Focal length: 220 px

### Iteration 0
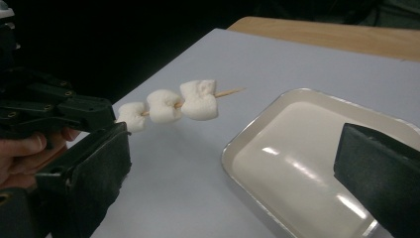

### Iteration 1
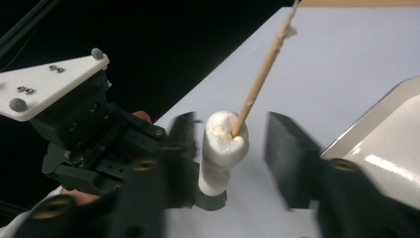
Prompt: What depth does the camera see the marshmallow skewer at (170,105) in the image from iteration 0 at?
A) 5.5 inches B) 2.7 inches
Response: A

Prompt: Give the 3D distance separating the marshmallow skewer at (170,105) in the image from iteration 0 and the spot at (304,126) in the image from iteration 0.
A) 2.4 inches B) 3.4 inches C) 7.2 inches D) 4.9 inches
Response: C

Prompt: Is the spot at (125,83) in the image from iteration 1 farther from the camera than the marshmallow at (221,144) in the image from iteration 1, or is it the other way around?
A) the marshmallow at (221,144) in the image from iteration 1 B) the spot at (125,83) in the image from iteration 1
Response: B

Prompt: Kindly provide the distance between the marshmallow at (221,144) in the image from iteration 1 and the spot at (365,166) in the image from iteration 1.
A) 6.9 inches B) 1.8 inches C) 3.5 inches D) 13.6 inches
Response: A

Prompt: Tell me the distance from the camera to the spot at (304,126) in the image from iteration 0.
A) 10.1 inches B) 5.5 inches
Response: A

